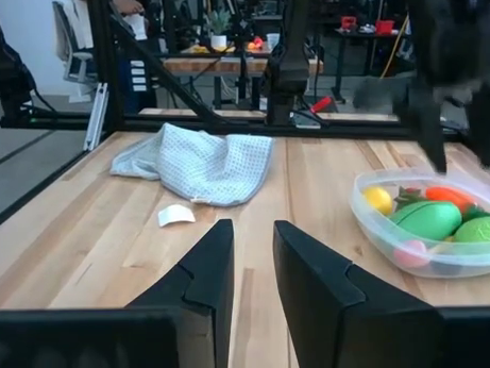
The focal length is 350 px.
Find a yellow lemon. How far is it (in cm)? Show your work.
Location: (378, 198)
Edges: (366, 188), (391, 207)
Span in the image = √((391 - 366)² + (207 - 188)²) = 31 px
Real span ≈ 3.6 cm
Depth = focal length · real span / span in the image = 350 · 3.6 / 31 = 40.6 cm
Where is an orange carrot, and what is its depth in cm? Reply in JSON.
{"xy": [449, 195], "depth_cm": 42.3}
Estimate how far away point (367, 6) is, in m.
3.662
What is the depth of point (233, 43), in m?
1.922
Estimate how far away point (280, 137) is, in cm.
72.2
